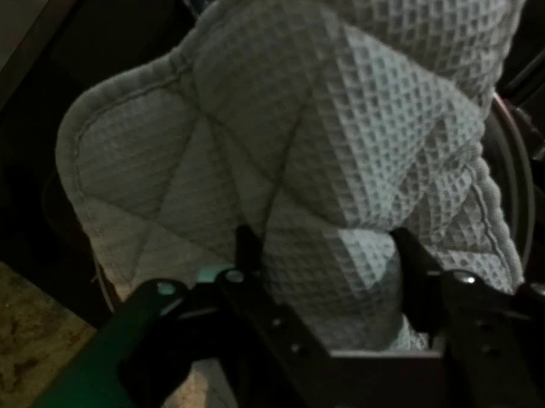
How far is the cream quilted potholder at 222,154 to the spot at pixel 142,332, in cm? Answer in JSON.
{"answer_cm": 6.9}
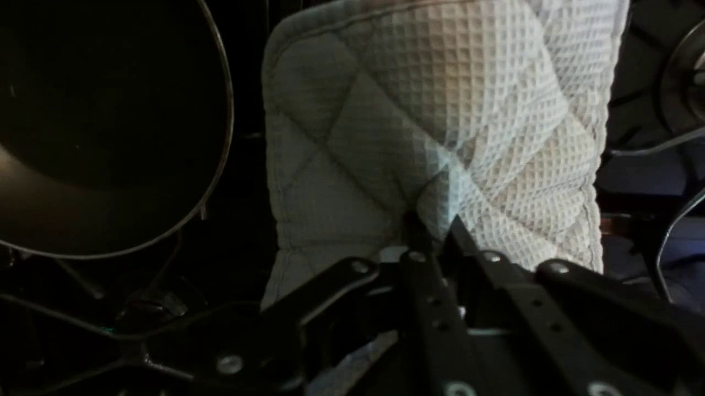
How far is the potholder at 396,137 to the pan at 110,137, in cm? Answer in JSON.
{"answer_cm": 20.1}
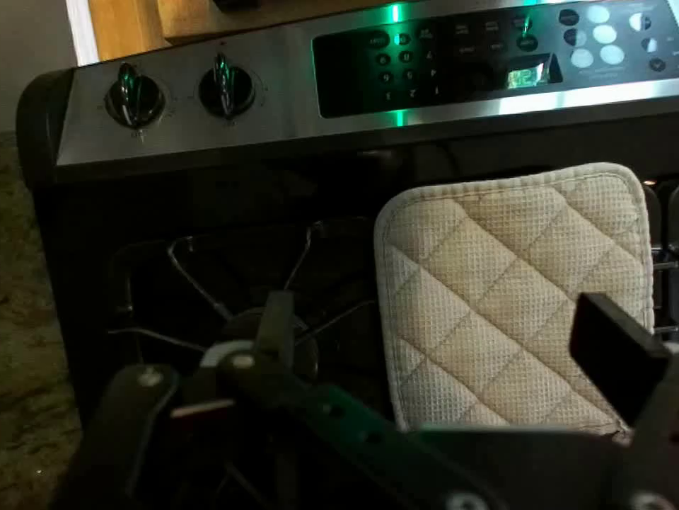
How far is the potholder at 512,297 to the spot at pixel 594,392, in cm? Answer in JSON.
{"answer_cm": 10.1}
